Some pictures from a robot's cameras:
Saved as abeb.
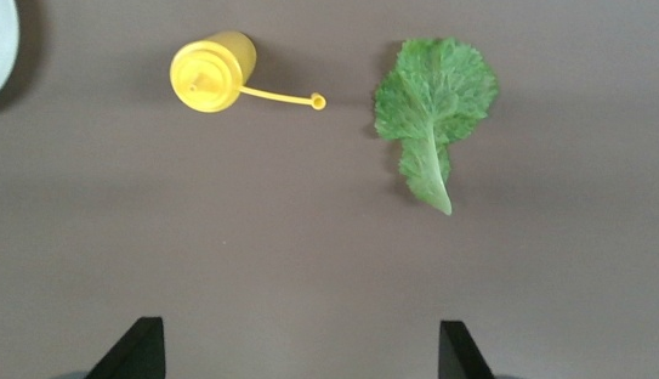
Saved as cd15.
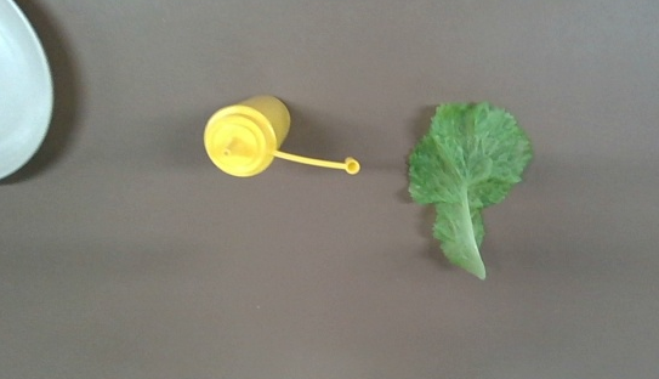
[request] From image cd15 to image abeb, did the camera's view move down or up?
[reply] Down
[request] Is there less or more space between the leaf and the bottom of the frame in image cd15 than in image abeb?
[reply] Less
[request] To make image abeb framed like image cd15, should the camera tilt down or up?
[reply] Up
